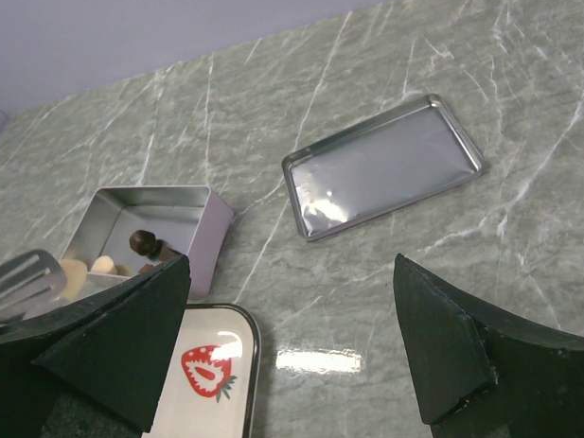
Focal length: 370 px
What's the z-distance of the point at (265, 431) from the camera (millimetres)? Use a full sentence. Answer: From the viewpoint of this photo, the point at (265, 431) is 314 millimetres away.
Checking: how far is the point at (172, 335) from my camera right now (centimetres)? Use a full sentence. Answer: In camera coordinates, the point at (172, 335) has a depth of 13.2 centimetres.
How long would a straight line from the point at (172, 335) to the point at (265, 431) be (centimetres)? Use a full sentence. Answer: The estimated distance from the point at (265, 431) to the point at (172, 335) is 23.0 centimetres.
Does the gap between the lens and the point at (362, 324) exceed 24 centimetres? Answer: yes
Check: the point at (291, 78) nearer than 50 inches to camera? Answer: yes
